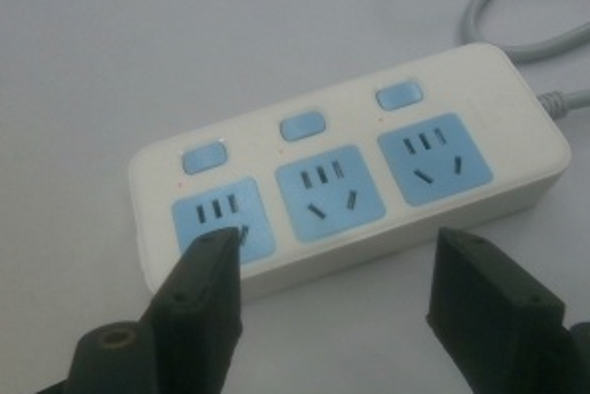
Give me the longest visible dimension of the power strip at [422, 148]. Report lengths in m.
Best guess, 0.165 metres.

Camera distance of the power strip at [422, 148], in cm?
16.7 centimetres or so.

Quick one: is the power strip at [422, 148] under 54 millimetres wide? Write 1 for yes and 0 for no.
0

